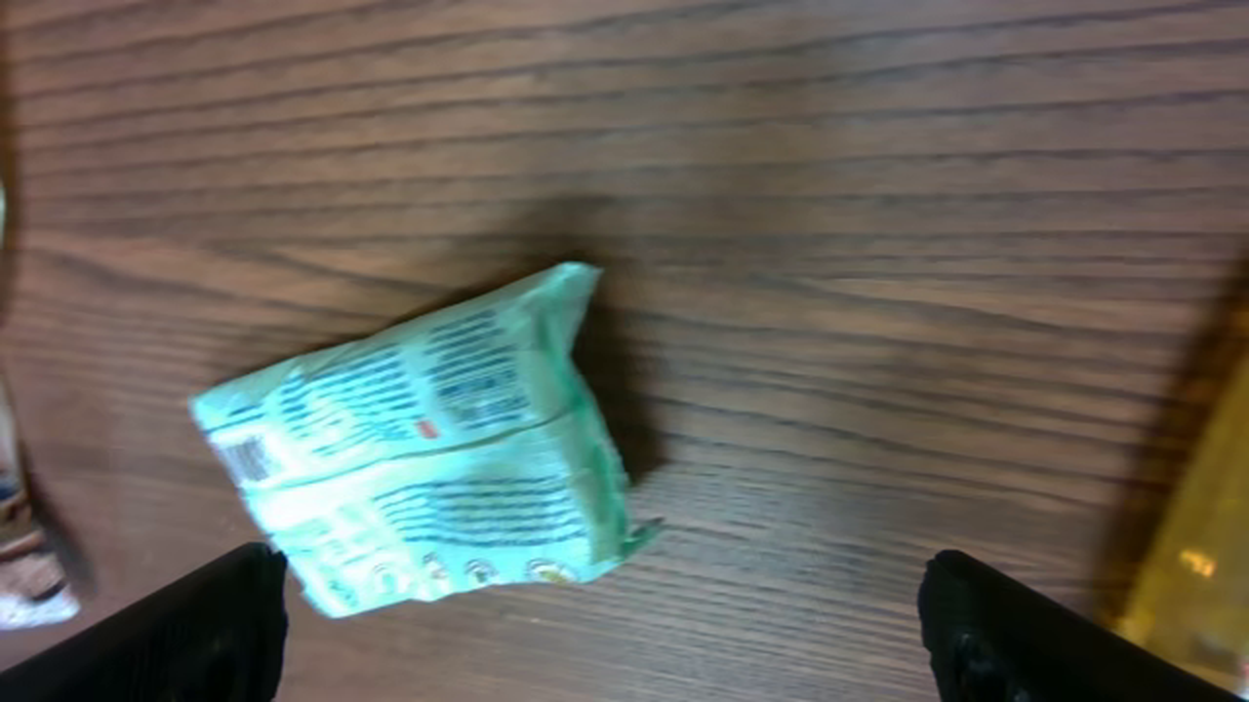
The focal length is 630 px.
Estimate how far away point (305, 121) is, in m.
0.153
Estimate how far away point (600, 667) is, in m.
0.201
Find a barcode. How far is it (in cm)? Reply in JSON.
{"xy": [248, 461], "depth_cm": 16.4}
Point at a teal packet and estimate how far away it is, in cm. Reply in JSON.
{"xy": [414, 447], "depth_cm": 15.1}
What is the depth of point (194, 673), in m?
0.073
